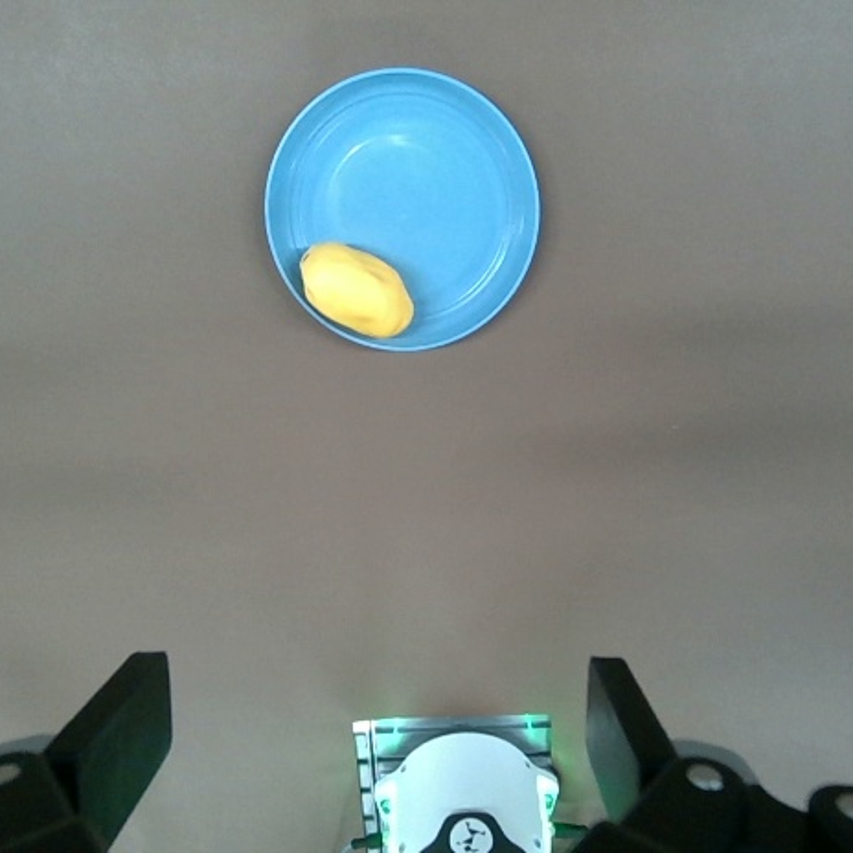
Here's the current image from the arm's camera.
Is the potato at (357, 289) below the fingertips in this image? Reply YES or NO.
NO
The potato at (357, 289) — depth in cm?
50.0
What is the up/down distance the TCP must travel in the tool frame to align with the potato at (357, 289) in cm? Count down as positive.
-10.8
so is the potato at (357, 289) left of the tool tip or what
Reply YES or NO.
YES
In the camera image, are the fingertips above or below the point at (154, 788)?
above
